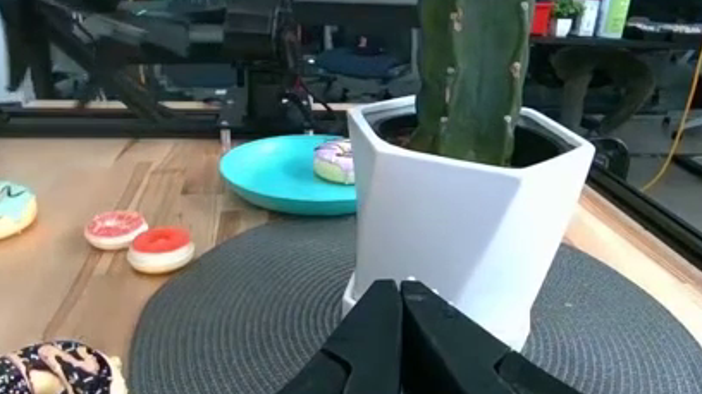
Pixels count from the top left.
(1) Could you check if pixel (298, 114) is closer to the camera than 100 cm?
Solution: Yes.
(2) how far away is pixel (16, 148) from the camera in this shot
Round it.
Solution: 68 cm.
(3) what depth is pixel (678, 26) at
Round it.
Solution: 235 cm.
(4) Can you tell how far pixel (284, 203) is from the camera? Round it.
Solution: 52 cm.
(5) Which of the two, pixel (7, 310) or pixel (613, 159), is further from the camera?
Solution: Pixel (613, 159).
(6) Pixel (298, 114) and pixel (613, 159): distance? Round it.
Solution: 39 cm.
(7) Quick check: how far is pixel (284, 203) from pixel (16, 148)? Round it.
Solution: 39 cm.
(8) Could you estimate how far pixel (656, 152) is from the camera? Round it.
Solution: 307 cm.
